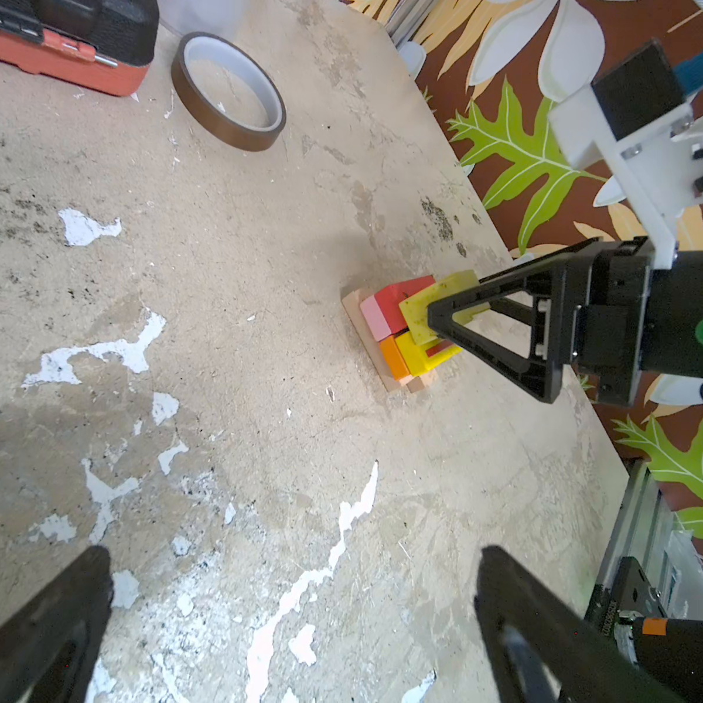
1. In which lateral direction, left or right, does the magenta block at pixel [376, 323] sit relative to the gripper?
Right
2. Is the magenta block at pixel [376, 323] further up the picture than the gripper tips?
Yes
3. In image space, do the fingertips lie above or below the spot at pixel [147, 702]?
Above
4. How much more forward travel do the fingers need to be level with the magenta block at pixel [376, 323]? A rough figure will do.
Approx. 20 centimeters
